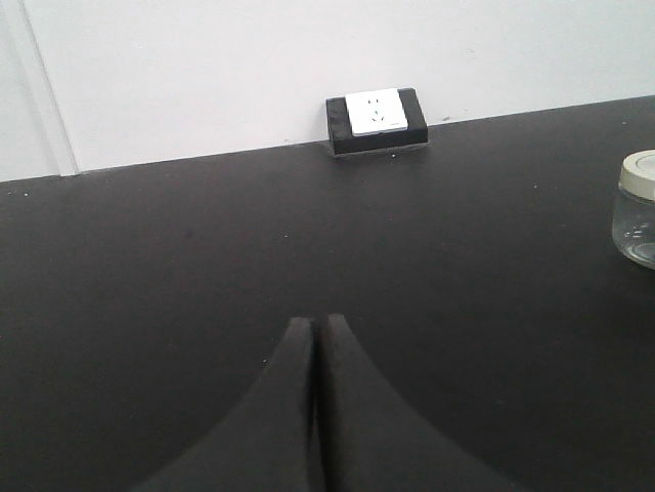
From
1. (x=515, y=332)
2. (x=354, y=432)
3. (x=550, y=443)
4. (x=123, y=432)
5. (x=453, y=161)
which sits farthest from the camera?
(x=453, y=161)

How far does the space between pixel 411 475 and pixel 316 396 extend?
45mm

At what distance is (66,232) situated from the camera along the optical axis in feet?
2.047

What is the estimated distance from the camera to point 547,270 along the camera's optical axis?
0.435 m

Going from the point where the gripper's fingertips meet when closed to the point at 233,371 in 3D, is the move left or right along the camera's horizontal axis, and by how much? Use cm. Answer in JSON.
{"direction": "left", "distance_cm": 5.9}

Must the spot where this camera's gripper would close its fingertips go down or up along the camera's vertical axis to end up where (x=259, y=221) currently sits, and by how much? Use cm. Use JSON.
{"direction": "up", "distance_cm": 3.0}

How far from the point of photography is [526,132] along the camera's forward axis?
2.535ft

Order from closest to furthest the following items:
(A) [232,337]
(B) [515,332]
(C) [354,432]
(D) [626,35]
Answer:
(C) [354,432] < (B) [515,332] < (A) [232,337] < (D) [626,35]

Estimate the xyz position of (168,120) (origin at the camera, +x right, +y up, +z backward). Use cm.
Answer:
(-24.2, 16.5, -82.9)

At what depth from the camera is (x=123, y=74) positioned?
0.789 m

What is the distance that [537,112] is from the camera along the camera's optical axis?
868mm

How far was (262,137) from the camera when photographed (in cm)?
85.6

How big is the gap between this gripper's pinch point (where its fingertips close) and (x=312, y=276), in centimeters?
34.9

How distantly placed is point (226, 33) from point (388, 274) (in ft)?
1.656

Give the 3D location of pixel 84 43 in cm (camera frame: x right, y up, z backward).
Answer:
(-34.7, 26.6, -76.3)

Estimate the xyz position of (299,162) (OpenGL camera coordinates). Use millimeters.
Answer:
(-26, 90, -770)

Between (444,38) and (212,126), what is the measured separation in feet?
1.311

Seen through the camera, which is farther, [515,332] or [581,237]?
[581,237]

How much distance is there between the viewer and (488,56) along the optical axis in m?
0.826

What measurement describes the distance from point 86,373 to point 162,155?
53.6cm

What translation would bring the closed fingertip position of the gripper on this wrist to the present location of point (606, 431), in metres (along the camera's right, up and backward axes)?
(0.162, -0.088, -0.165)

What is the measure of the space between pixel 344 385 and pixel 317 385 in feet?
0.059

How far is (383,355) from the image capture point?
362mm

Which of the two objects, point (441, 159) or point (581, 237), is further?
point (441, 159)

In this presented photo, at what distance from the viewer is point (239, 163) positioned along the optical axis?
79.6 cm

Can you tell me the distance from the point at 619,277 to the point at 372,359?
220 millimetres
